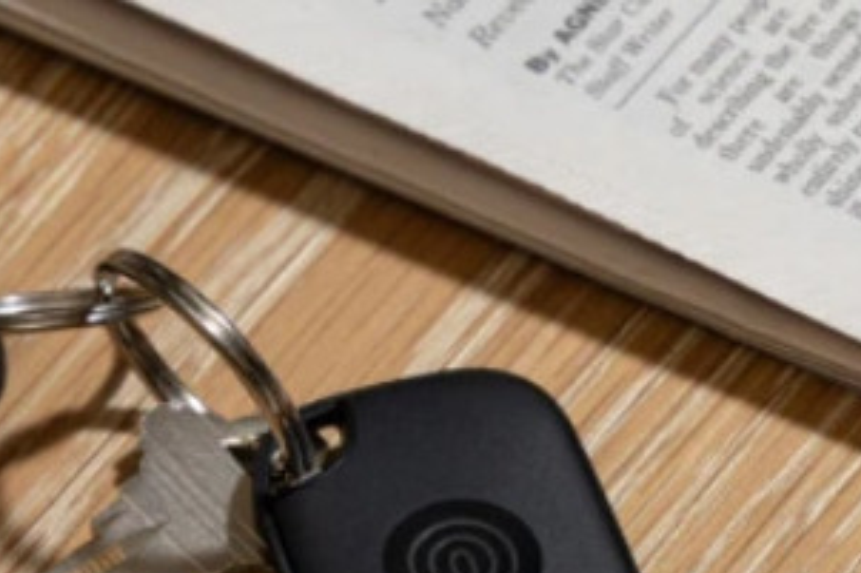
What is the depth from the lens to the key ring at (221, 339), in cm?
59.2
